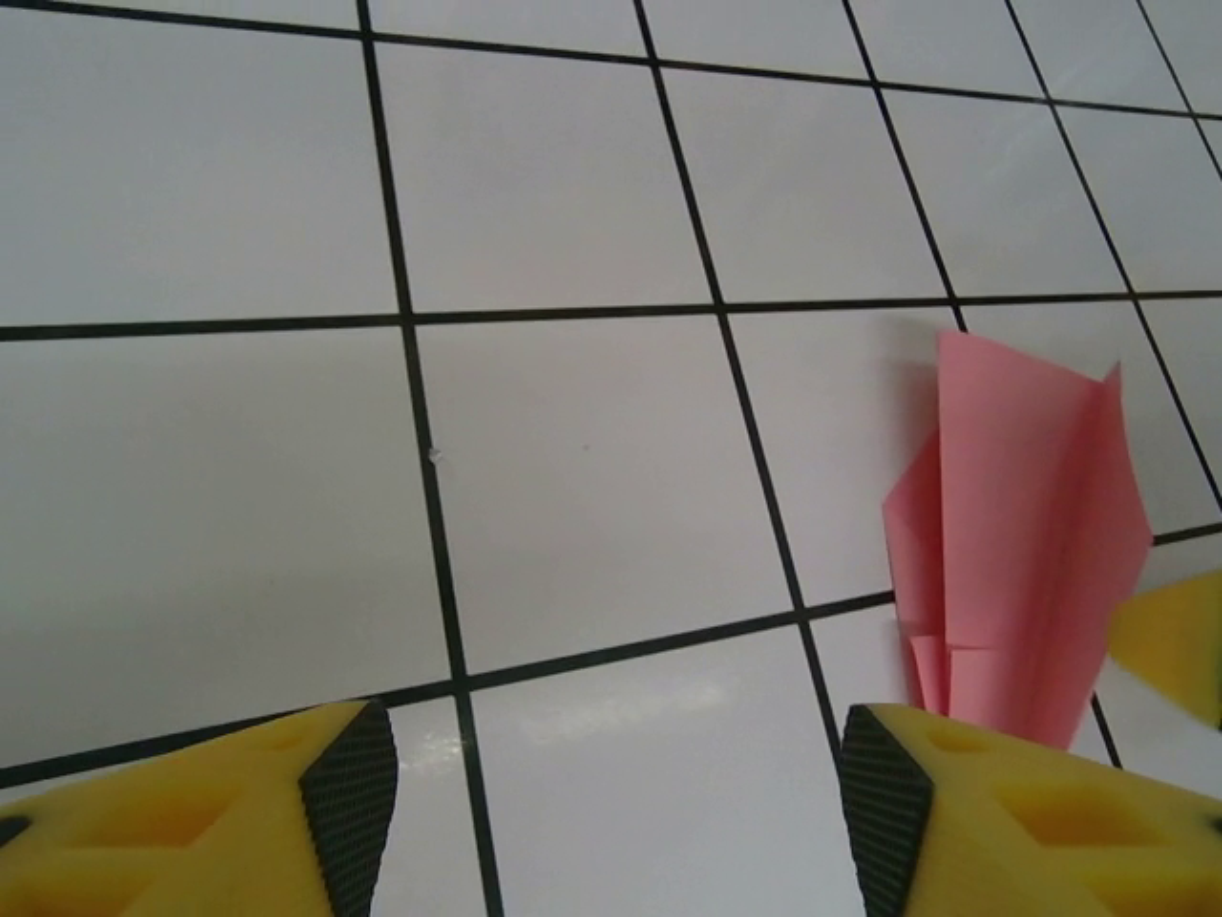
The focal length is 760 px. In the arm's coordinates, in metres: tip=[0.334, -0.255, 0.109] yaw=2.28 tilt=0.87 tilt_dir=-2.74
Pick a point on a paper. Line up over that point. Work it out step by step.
Paper: at (1016, 524)
Going straight down, the gripper lands at: (475, 741)
Gap right in the image ≈ 0.176 m
Gap up in the image ≈ 0.067 m
Image right, in the arm's axes = (cos(yaw), sin(yaw)) = (cos(2.28), sin(2.28)) = (-0.651, 0.759)
Image up, in the arm's axes = (-sin(yaw), cos(yaw)) = (-0.759, -0.651)
Move = gap right × image right + gap up × image up = 0.176 × (-0.651, 0.759) + 0.067 × (-0.759, -0.651) = (-0.165, 0.090) m
Goal = tip + move = (0.334, -0.255) + (-0.165, 0.090) = (0.169, -0.165) m
Distance to move = √((-0.165)² + 0.090²) = 0.188 m
Lined up before moving (within 0.02 m)? 0.188 ≥ 0.02, so no
